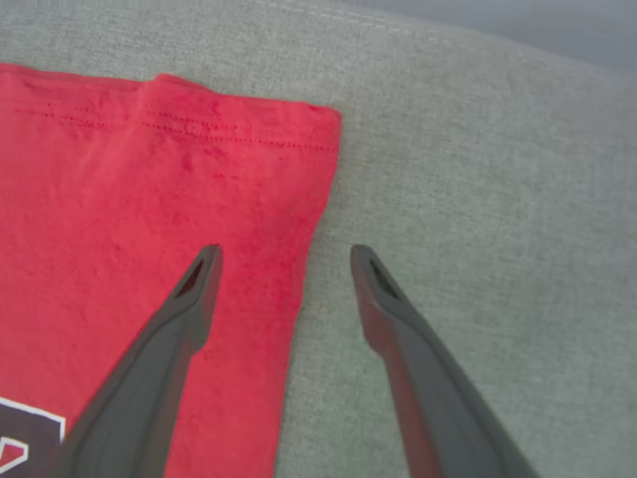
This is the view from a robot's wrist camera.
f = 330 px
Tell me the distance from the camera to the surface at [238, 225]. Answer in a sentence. The surface at [238, 225] has a depth from the camera of 5.6 inches.
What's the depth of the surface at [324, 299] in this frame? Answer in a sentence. The surface at [324, 299] is at a depth of 5.7 inches.
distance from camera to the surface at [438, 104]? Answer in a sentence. In this image, the depth of the surface at [438, 104] is roughly 6.0 inches.
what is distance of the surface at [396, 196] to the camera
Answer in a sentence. Relative to the camera, the surface at [396, 196] sits at a depth of 5.9 inches.
